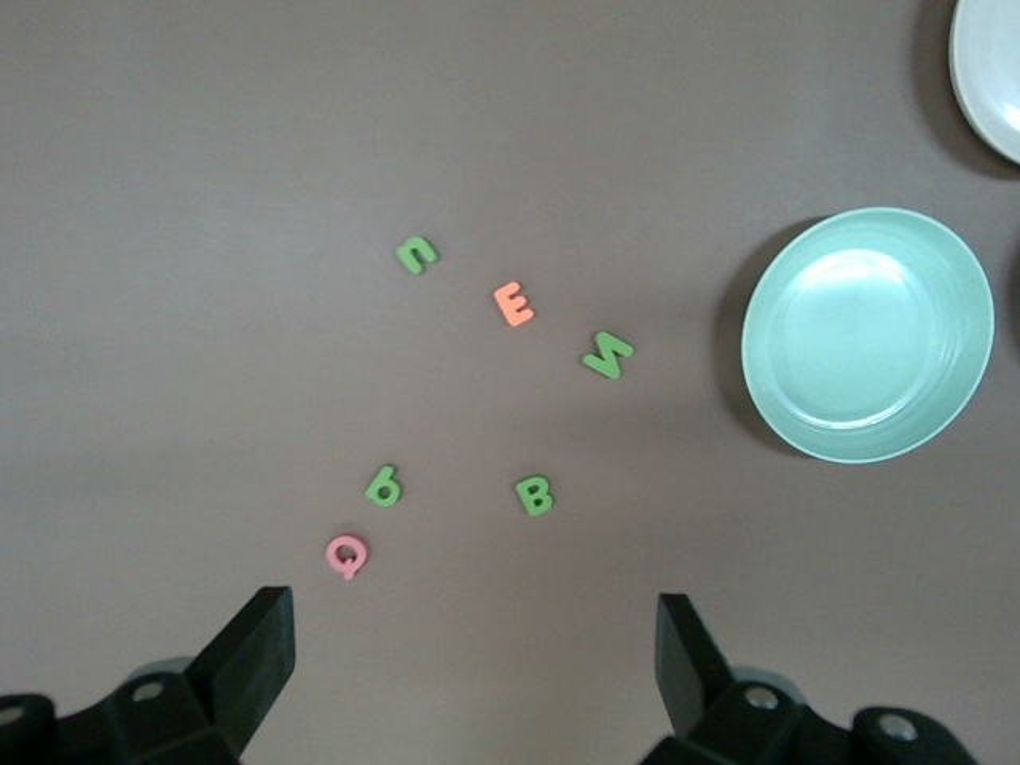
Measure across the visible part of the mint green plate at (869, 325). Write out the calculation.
Actual span ~ 19.7 cm
Opposite edges: (868, 209), (868, 461)
Apparent span = 461 - 209 = 252 px
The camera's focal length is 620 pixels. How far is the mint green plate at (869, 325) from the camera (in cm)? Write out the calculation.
Depth = focal length * actual span / apparent span = 620 * 19.7 / 252 = 48.5 cm
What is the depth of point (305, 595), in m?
0.531
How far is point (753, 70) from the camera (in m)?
0.461
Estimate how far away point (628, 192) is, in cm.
47.6
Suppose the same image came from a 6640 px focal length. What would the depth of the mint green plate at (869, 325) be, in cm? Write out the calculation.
Depth = focal length * actual span / apparent span = 6640 * 19.7 / 252 = 519.1 cm
